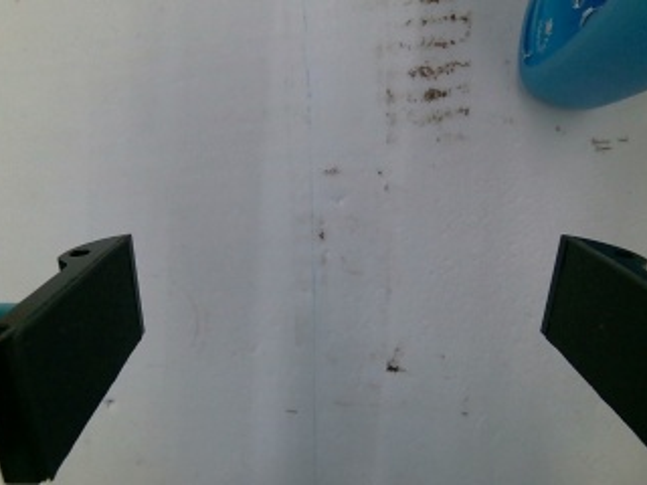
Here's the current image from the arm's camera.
Checking: how far is the spot at pixel (431,435) from my camera right now? Tell me briefly. That's 22.6 centimeters.
Find the depth of the spot at pixel (231,370). Tell me briefly. It's 22.9 centimeters away.
What's the range from the camera to the spot at pixel (41,176)? Tell me briefly. About 22.5 centimeters.
What is the distance between the camera and the spot at pixel (528,95)? Tell me briefly. The depth is 21.0 centimeters.
So how far is the spot at pixel (478,320) from the spot at pixel (526,287)? Tell me briefly. roughly 2.8 centimeters
I'm wondering how far the spot at pixel (231,370) is from the spot at pixel (41,176). Tell me briefly. Roughly 14.4 centimeters.
Give me the depth of the spot at pixel (478,320). Tell me briefly. The camera is 22.0 centimeters from the spot at pixel (478,320).
